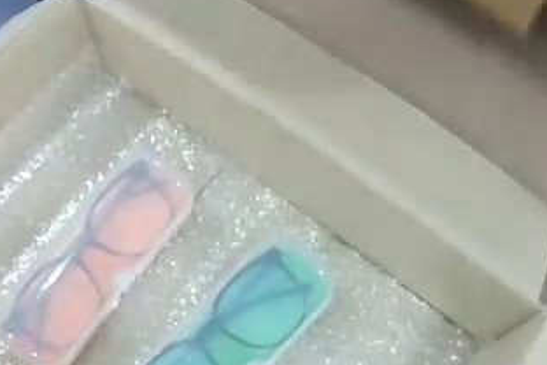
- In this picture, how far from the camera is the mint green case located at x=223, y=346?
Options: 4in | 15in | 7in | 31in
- 15in
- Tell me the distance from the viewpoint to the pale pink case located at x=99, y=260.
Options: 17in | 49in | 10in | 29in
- 17in
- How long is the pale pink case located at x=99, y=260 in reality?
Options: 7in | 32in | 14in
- 7in
